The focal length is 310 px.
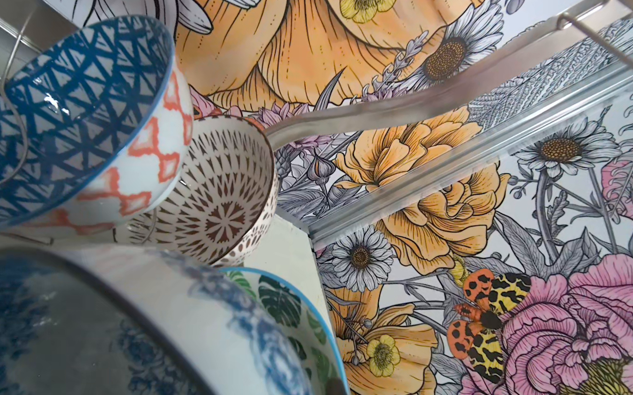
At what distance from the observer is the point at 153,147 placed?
0.420 ft

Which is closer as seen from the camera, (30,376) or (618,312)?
(30,376)

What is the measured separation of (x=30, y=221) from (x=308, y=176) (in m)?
0.413

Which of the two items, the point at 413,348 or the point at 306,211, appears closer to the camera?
the point at 413,348

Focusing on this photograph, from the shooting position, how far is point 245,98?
1.187ft

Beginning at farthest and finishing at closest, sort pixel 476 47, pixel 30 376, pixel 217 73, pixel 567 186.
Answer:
pixel 567 186, pixel 476 47, pixel 217 73, pixel 30 376

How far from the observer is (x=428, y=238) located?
0.557 m

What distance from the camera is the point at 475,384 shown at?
17.77 inches

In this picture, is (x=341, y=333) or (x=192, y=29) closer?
(x=192, y=29)

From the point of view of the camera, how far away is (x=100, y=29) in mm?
174

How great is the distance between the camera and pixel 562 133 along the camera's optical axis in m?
0.519

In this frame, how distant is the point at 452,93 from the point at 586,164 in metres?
0.426

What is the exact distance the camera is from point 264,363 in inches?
2.47

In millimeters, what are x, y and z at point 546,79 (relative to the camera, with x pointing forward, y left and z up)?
(480, -339, 162)

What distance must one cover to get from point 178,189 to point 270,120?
18.5 cm

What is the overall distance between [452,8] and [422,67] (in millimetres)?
65

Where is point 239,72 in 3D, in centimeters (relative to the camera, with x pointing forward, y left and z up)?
(33.4, 8.1, 12.1)

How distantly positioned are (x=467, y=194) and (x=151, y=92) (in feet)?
1.695

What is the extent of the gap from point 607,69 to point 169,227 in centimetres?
63.6

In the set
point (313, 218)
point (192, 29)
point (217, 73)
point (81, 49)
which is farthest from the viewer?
point (313, 218)

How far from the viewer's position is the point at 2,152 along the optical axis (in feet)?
0.525

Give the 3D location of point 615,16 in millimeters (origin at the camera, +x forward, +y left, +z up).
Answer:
(182, -164, 92)

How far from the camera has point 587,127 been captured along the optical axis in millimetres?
506
